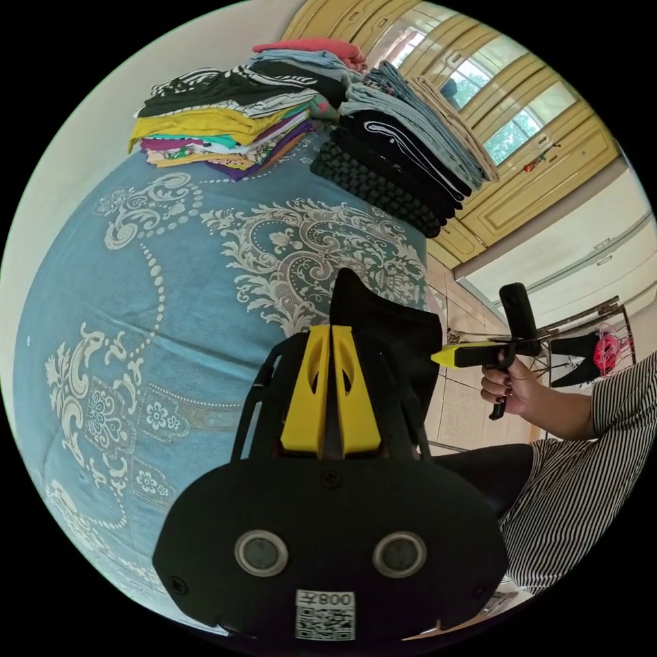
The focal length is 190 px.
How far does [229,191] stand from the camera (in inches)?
11.38

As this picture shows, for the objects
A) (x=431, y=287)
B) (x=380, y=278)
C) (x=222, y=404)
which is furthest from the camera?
(x=431, y=287)

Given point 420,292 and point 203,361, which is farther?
point 420,292

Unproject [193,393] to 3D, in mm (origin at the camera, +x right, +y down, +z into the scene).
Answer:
(-176, 74, 198)

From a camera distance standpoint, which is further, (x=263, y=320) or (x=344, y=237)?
(x=344, y=237)

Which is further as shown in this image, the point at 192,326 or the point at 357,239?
the point at 357,239

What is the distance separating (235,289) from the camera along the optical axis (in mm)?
251

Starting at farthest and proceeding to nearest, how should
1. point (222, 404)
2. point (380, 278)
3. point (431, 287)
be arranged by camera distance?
1. point (431, 287)
2. point (380, 278)
3. point (222, 404)

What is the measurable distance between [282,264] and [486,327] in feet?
6.64

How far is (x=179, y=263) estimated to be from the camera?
22.8cm

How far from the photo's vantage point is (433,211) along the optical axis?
396 mm

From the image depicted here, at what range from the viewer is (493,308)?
1.58 meters

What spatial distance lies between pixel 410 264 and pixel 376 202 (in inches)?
7.26

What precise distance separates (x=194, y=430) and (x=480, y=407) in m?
1.82

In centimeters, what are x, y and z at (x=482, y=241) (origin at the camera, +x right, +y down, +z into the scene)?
(112.1, -69.9, 107.1)

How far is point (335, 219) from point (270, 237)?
0.15m

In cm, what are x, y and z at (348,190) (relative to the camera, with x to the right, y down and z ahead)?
(3.9, -35.4, 39.4)

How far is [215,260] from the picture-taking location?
250mm

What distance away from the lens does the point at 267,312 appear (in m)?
0.26

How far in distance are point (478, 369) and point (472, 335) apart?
0.29 meters

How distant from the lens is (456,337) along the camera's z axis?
3.864 ft

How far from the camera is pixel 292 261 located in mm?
294

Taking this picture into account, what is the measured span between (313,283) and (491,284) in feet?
5.88
